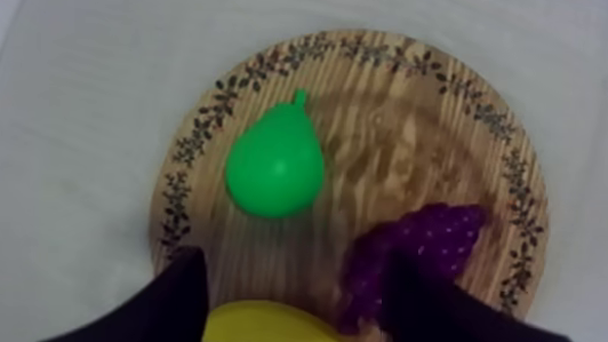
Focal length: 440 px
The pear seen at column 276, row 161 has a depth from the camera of 29.4 centimetres.
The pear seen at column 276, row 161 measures 6.7 centimetres across.
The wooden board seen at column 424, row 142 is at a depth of 34.6 centimetres.
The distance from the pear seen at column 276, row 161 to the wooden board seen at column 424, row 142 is 13.0 centimetres.
